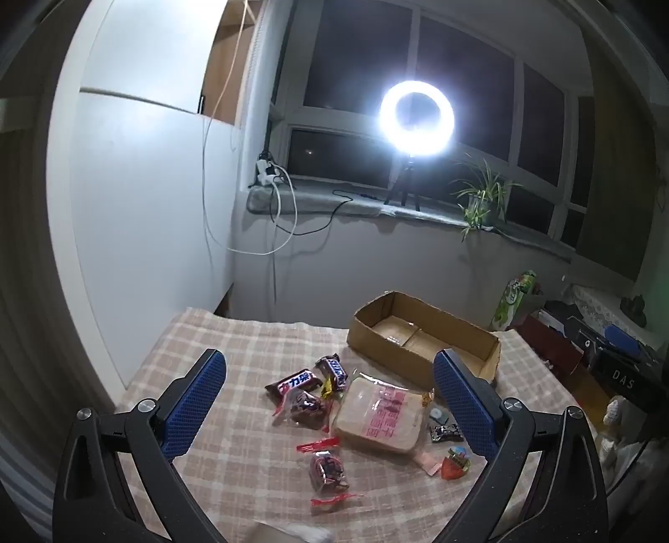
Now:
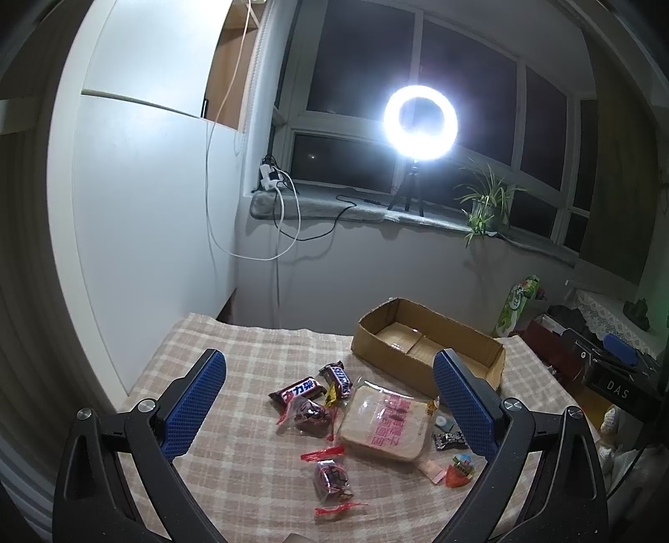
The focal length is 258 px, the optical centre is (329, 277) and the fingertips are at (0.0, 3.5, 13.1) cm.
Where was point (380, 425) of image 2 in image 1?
[375, 416]
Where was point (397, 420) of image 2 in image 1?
[392, 411]
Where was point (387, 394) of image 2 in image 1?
[382, 386]
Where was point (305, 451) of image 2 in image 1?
[300, 442]
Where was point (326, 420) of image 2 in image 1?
[322, 412]
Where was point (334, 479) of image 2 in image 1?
[329, 470]
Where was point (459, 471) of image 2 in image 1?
[455, 464]
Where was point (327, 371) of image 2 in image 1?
[323, 364]
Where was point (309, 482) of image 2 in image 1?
[305, 473]
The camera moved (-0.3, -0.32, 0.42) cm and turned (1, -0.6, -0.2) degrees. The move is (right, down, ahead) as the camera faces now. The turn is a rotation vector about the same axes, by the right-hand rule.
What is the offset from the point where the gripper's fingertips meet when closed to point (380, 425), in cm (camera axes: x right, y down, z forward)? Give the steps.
Match in image 1: (375, 416)
Lens distortion: too large to triangulate
Estimated depth ≈ 25.6 cm
Right of the camera ≈ 5.8 cm
Down from the camera ≈ 16.9 cm
Offset = (right, down, depth) - fingertips = (5.8, 16.9, 25.6) - (0.0, 3.5, 13.1) = (5.8, 13.4, 12.5) cm
Would closing now pinch that exact spot? no
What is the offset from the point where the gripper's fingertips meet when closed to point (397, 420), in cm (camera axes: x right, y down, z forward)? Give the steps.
Match in image 1: (392, 411)
Lens distortion: too large to triangulate
Estimated depth ≈ 25.9 cm
Right of the camera ≈ 7.8 cm
Down from the camera ≈ 16.6 cm
Offset = (right, down, depth) - fingertips = (7.8, 16.6, 25.9) - (0.0, 3.5, 13.1) = (7.8, 13.1, 12.8) cm
Would closing now pinch that exact spot? no
